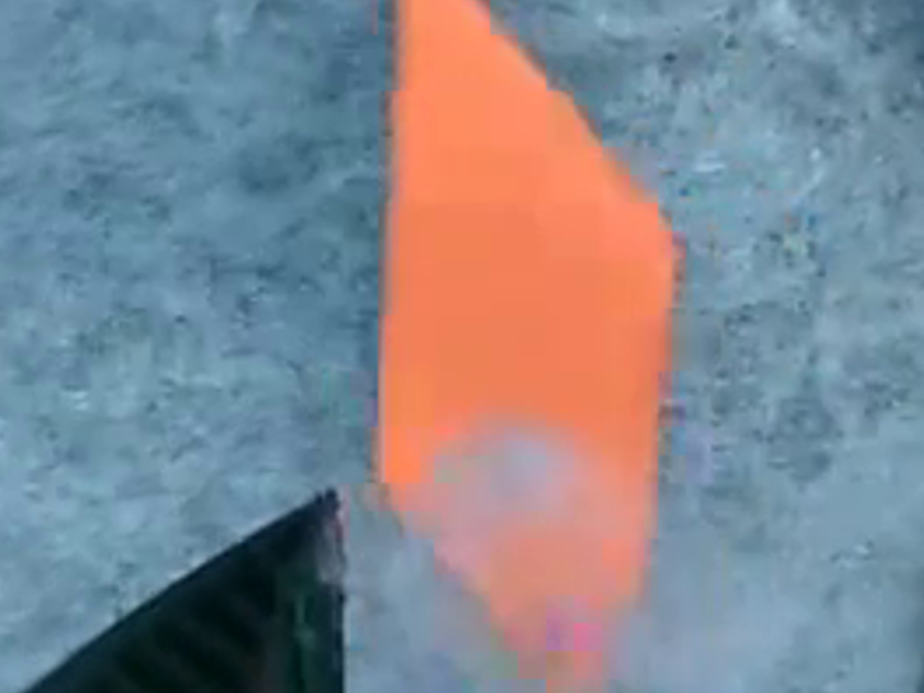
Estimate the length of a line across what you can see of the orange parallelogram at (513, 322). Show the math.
True size ≈ 2.6 cm
Edge pixels: (379, 318), (670, 328)
Size in the image = sqrt((670 - 379)^2 + (328 - 318)^2) = 291 px
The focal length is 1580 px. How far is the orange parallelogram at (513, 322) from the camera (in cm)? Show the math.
Depth = focal length * true size / size in the image = 1580 * 2.6 / 291 = 14.1 cm
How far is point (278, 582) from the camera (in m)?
0.119
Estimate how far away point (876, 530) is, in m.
0.153
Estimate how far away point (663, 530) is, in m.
0.154
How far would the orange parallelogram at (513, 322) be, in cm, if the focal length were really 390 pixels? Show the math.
Depth = focal length * true size / size in the image = 390 * 2.6 / 291 = 3.5 cm
